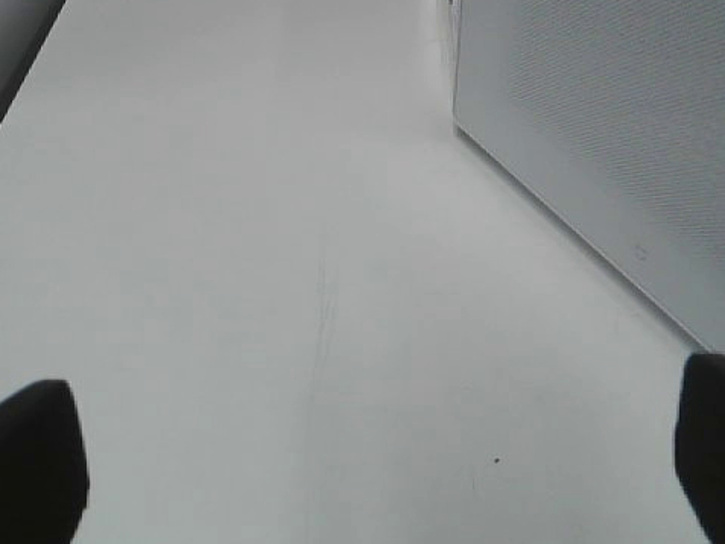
1. Check which of the spot at (254,166) and the spot at (516,76) is farther from the camera. Use a full sentence.
Of the spot at (254,166) and the spot at (516,76), the more remote from the camera is the spot at (254,166).
2. In this image, is the spot at (275,43) over 40 inches away from the camera? (yes/no)
no
3. What's the camera's distance to the spot at (628,117)? No need to be exact. Use a full sentence.
Measured from the camera, the spot at (628,117) is 14 inches away.
4. Which has the lower depth value, the spot at (104,32) or the spot at (190,262)? Use a full sentence.
Measured from the camera, the closer of the spot at (104,32) and the spot at (190,262) is the spot at (190,262).
5. does the camera sit more than 10 inches from the spot at (520,456)
(yes/no)
yes
6. How far is the spot at (628,117) to the spot at (190,262)? No need to be exact. Use a full sentence.
The straight-line distance between the spot at (628,117) and the spot at (190,262) is 11 inches.
7. how far apart the spot at (516,76) and the spot at (254,166)
No need to be exact. Use a full sentence.
The spot at (254,166) lies at a distance from the spot at (516,76) of about 8 inches.
